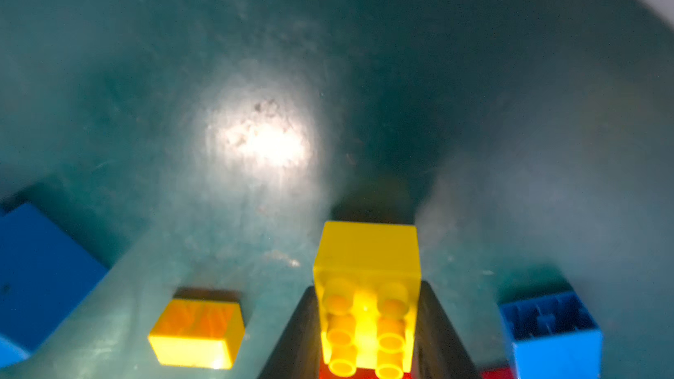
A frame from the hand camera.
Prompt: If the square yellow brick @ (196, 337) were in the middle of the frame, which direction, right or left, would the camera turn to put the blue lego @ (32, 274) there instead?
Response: Left.

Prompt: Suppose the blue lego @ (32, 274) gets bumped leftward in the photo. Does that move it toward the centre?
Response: No.

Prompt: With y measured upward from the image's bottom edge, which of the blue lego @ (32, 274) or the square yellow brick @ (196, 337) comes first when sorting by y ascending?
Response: The square yellow brick.

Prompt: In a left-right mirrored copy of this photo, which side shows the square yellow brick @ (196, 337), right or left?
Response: Right.

